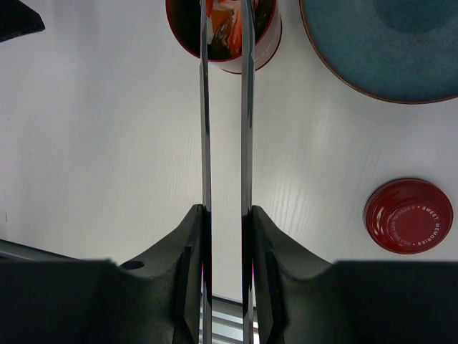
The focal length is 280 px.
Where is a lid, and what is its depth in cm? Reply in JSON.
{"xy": [408, 211], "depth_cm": 28.1}
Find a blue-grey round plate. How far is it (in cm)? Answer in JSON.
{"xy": [391, 49], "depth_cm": 26.3}
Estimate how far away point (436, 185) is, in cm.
29.5
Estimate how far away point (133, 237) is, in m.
0.392
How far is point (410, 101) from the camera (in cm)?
25.5
